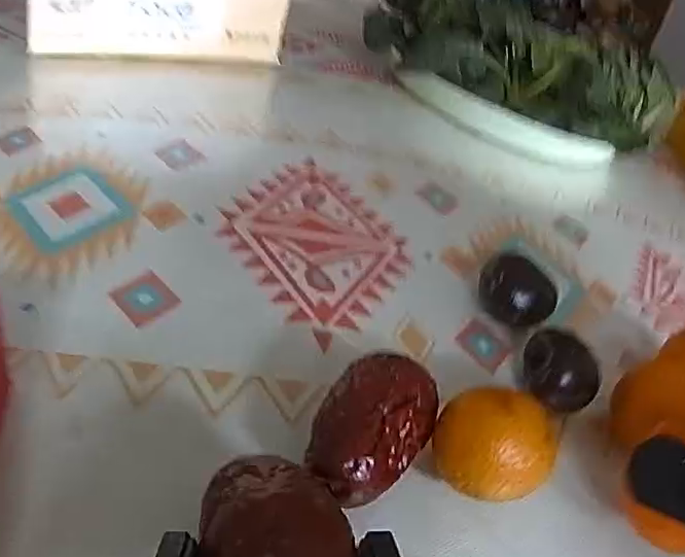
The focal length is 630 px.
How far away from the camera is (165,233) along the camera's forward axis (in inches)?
8.53

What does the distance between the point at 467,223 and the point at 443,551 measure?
0.512 ft

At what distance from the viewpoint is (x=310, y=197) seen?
0.835 feet

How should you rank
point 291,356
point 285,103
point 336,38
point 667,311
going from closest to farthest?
point 291,356
point 667,311
point 285,103
point 336,38

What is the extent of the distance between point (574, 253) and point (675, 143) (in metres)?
0.267

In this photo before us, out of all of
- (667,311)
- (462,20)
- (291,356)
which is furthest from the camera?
(462,20)

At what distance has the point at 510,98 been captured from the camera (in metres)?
0.348

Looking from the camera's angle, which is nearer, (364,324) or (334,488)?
(334,488)

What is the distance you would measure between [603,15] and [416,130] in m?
3.494

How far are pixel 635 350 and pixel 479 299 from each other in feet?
0.236

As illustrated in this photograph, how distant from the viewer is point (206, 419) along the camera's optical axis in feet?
0.534

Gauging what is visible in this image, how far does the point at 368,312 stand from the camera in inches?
8.33

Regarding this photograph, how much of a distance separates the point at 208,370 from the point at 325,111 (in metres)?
0.186

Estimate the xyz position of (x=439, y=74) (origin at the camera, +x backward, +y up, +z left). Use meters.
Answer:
(-0.339, 0.115, -0.055)

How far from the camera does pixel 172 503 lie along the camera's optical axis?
141mm

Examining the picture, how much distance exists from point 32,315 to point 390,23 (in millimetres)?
297

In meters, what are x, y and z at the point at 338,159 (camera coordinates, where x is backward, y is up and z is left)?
(-0.285, 0.054, 0.001)

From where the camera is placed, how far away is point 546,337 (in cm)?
19.7

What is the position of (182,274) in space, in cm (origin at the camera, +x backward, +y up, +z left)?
(-20.2, 0.2, 5.2)

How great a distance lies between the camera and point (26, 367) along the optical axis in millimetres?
159

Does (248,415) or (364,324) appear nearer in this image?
(248,415)

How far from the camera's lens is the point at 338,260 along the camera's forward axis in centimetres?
22.8
